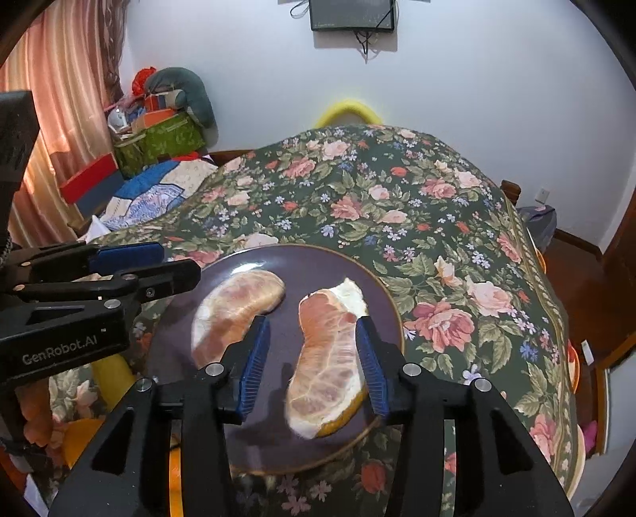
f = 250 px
> Depth check: which is nearer the camera, the grey cushion located at x=193, y=90 or the surface at x=229, y=314?
the surface at x=229, y=314
> Distance from the surface at x=150, y=313 to the dark purple plate located at x=318, y=263?
About 169 mm apart.
> Depth of the dark purple plate located at x=318, y=263 from the viewer?
Roughly 219 mm from the viewpoint.
> Camera distance of the surface at x=150, y=313?
Depth: 195 mm.
> Depth estimate for the floral tablecloth located at x=398, y=199, please.
Its depth is about 358 mm.
> Need to know if the surface at x=221, y=277 is further from the camera than the surface at x=253, y=161.
Nope
> In three-dimensional space, how far apart are the floral tablecloth located at x=398, y=199 and the grey cushion located at x=193, y=90?
I'd say 1474 mm.
> which one is more distant the surface at x=495, y=307 or the surface at x=178, y=395
My answer is the surface at x=495, y=307.
